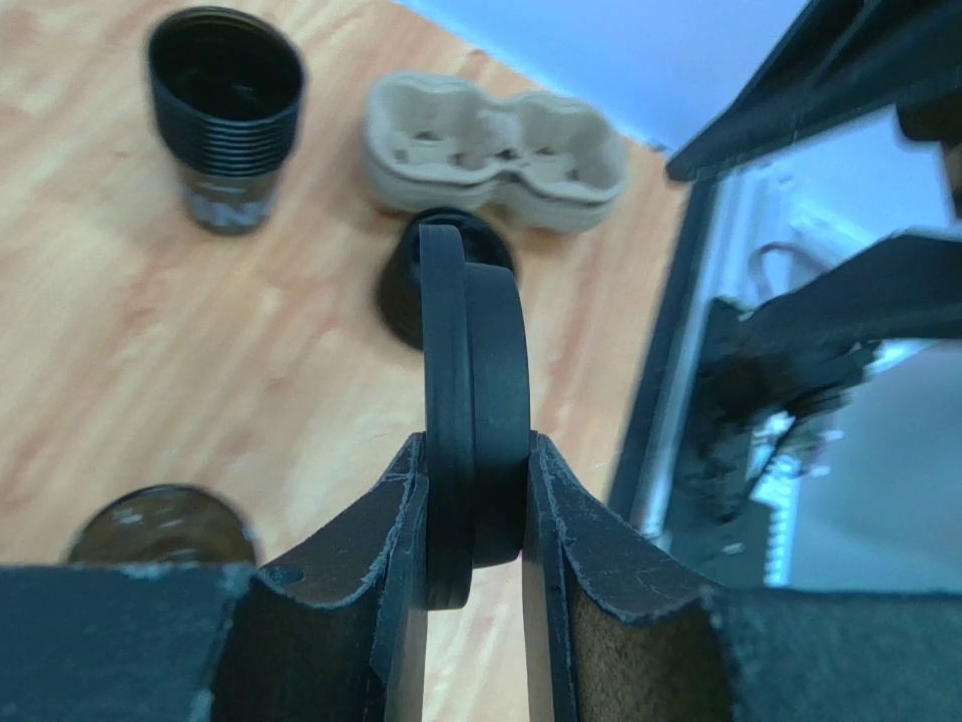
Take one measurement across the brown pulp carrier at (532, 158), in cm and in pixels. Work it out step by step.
Physical size ≈ 21.5 cm
Endpoints: (362, 135), (628, 171)
Size in pixels = √((628 - 362)² + (171 - 135)²) = 268 px
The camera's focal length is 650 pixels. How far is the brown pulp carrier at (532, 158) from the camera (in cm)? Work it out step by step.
Distance from the camera = focal length · physical size / size in pixels = 650 · 21.5 / 268 = 52.1 cm
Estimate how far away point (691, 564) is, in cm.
50.4
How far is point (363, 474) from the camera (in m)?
0.453
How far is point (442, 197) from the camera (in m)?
0.486
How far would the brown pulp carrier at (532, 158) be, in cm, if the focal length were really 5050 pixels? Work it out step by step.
Distance from the camera = focal length · physical size / size in pixels = 5050 · 21.5 / 268 = 405.1 cm
